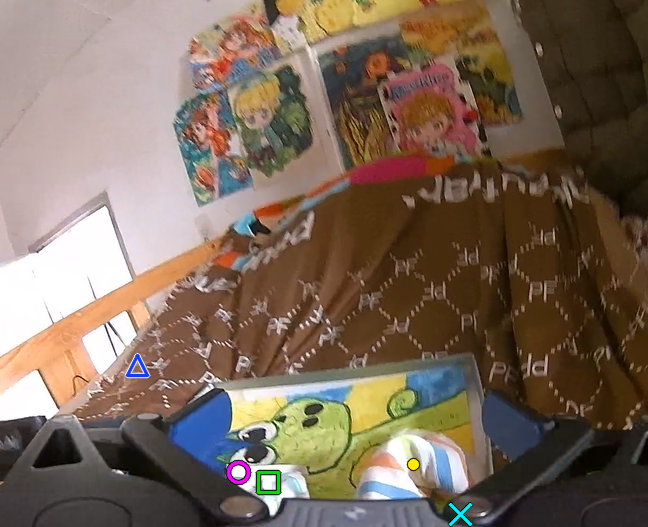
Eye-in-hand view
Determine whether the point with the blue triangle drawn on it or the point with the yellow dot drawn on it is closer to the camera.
point with the yellow dot drawn on it

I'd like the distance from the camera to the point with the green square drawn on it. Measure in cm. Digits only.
28.4

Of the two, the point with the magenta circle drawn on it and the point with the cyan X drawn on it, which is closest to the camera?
point with the cyan X drawn on it

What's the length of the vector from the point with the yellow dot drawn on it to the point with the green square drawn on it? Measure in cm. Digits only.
12.2

